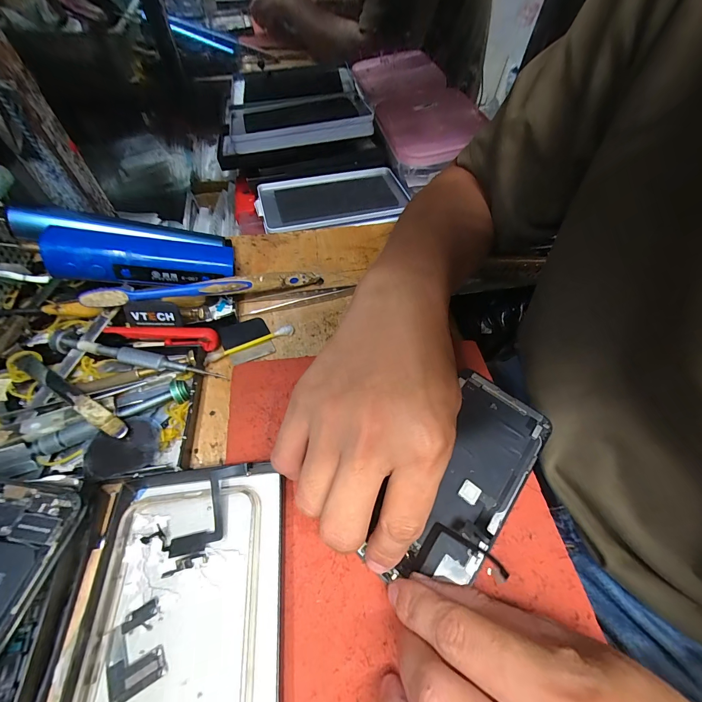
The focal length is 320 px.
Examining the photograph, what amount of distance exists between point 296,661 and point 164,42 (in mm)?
772

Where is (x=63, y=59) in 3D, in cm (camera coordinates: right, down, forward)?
(-43.8, -44.3, 49.1)

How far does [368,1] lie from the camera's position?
512 millimetres

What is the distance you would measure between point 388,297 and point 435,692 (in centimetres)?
17.3

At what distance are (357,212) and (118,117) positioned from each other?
52.5 cm

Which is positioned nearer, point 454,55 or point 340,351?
point 340,351

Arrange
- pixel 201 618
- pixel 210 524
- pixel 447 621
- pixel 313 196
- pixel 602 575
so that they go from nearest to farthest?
pixel 447 621, pixel 201 618, pixel 210 524, pixel 602 575, pixel 313 196

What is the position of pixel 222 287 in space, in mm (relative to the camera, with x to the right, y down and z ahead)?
(-108, -53, 271)

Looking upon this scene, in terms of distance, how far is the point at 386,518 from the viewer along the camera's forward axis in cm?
15.4

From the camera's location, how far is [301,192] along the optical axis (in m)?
0.42

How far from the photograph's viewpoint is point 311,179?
1.402 ft

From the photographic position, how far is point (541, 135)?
0.25m

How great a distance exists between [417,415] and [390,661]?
5.14 inches

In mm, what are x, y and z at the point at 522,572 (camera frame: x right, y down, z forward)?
(98, 127, 185)

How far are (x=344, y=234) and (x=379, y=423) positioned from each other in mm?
270

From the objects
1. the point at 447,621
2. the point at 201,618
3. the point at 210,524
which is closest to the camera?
the point at 447,621

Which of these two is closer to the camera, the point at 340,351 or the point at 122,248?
the point at 340,351

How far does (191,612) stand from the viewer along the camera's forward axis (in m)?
0.17

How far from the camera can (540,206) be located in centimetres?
28.1

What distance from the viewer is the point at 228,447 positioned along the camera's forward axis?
0.22 metres

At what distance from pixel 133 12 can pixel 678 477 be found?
833 mm

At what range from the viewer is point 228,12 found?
1.952 ft
